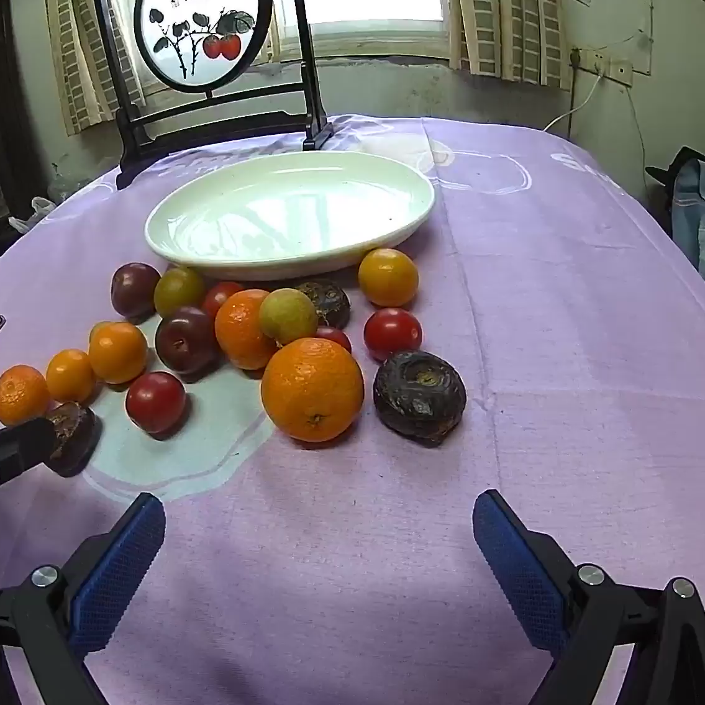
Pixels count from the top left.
Q: Across, is the orange at <313, 382> bigger than 20 mm? (Y/N)
A: Y
Q: Okay, the white plate at <292, 214> versus the dark brown wrinkled fruit at <420, 397>: which one's closer to the camera?
A: the dark brown wrinkled fruit
Q: Edge to edge, how wide is the dark brown wrinkled fruit at <420, 397>?
A: 42 mm
Q: Is the orange at <313, 382> nearer the camera than the red tomato at <392, 330>, or is it the reverse?
A: the orange
